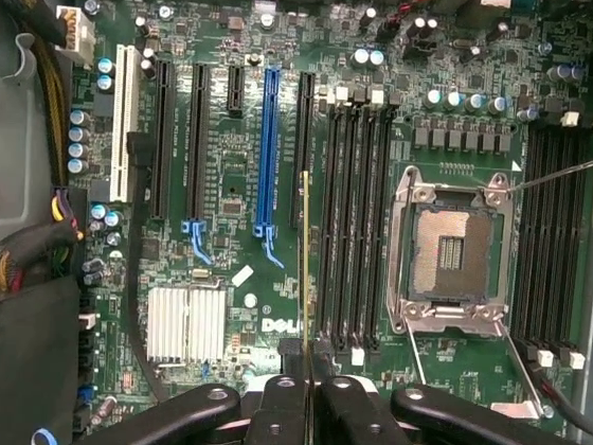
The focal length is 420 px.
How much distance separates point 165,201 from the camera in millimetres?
240

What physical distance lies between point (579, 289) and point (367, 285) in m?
0.139

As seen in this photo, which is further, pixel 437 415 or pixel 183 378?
pixel 183 378

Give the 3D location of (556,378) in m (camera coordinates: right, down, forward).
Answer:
(0.168, 0.101, 0.271)

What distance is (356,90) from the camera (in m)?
0.232

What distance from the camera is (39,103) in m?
0.217

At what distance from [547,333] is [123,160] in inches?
10.86

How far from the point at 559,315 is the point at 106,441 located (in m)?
0.276

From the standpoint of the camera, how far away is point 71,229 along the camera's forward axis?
0.620ft

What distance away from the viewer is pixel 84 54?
0.735 ft

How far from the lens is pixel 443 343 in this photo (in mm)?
261

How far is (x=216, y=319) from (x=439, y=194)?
0.504 feet

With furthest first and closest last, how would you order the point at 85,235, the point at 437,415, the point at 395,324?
1. the point at 395,324
2. the point at 85,235
3. the point at 437,415

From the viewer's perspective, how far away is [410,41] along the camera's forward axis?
0.796ft

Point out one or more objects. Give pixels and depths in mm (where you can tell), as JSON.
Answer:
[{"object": "CPU socket", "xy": [452, 245], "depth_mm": 259}, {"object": "ram", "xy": [305, 271]}]

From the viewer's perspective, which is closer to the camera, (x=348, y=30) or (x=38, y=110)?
(x=38, y=110)

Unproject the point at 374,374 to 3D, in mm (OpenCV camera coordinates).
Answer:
(48, 95, 260)

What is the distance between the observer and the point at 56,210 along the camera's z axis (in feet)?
0.678
